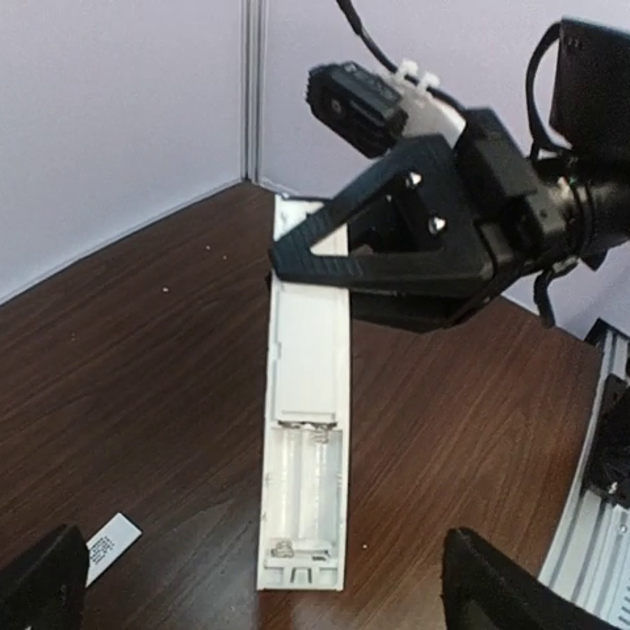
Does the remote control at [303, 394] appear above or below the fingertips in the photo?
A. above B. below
A
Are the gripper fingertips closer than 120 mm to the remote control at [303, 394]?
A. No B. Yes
B
